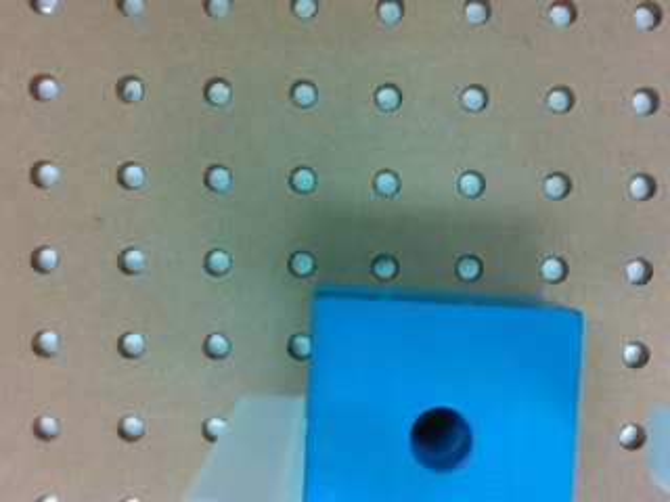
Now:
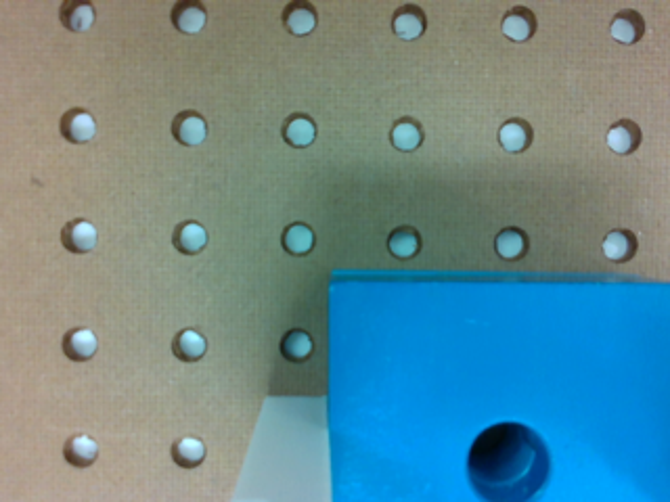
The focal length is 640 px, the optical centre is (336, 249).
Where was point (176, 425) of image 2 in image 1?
[206, 409]
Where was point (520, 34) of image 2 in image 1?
[475, 105]
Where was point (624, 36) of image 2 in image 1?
[559, 106]
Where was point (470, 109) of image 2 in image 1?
[436, 164]
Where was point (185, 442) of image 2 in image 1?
[212, 422]
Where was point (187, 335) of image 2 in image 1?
[214, 338]
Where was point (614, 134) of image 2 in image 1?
[550, 183]
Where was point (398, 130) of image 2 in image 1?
[380, 179]
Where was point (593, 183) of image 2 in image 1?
[533, 221]
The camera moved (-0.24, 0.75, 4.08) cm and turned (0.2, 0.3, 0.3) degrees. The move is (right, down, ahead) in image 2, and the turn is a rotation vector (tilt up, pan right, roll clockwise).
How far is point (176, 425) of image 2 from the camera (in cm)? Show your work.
Match in image 1: (206, 409)
Lens distortion: small
Without the rotation = (206, 409) rotated by (-0.2, -0.3, -0.3) degrees = (203, 412)
Shift in x = 203 - 176 = 27 px
Pixels from centre = 203 - 336 = -133 px
Depth = (focal length * move right - pixels from centre * move ahead) / shift = (640 * (-0.24) - (-133) * 4.08) / 27 = (-153.6 - (-542.64)) / 27 = 389.04 / 27 = 14.4 cm
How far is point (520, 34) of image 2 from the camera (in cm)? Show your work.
Match in image 1: (475, 105)
Lens distortion: small
Without the rotation = (475, 105) rotated by (-0.2, -0.3, -0.3) degrees = (471, 107)
Shift in y = 107 - 34 = 73 px
Pixels from centre = 107 - 249 = -142 px
Depth = (focal length * move down - pixels from centre * move ahead) / shift = (640 * 0.75 - (-142) * 4.08) / 73 = (480 - (-579.36)) / 73 = 1059.36 / 73 = 14.5 cm
